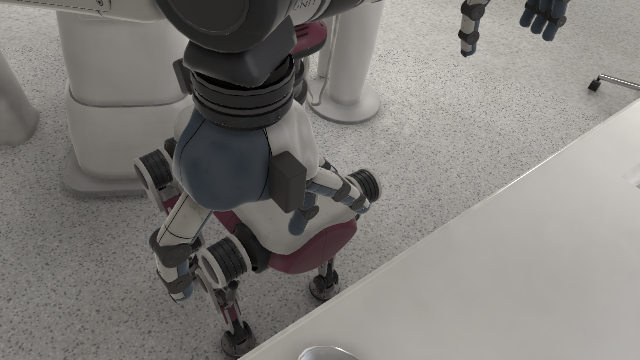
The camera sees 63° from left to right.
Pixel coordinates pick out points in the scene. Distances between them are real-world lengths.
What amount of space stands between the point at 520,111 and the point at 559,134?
205 mm

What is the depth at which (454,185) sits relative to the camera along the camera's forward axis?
2.058 meters

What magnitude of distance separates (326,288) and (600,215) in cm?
96.6

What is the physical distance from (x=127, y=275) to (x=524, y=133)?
175.6cm

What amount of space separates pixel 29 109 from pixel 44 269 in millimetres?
741

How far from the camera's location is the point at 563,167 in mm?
861

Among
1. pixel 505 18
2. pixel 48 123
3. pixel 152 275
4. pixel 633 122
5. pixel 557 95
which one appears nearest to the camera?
pixel 633 122

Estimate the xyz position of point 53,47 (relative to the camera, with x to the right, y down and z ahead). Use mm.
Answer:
(-1241, -617, 2421)

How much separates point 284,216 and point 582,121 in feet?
6.217

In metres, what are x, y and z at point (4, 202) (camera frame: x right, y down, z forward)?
(-1.074, 0.077, 1.771)

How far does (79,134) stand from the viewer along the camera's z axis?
175.3 cm

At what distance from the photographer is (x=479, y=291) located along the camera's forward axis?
0.672 m

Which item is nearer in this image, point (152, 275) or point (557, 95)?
point (152, 275)

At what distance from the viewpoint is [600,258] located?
73.2 centimetres

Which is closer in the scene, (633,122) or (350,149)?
(633,122)

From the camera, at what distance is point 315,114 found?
227.8 centimetres

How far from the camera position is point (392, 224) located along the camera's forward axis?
6.179 ft

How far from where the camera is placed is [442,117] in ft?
7.738

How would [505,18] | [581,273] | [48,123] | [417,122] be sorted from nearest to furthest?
1. [581,273]
2. [48,123]
3. [417,122]
4. [505,18]

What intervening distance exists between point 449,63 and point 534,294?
7.143ft

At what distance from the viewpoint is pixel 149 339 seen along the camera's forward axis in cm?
148.7

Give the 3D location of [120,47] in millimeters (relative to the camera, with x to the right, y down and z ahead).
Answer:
(-611, -406, 1593)

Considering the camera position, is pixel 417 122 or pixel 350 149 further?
pixel 417 122
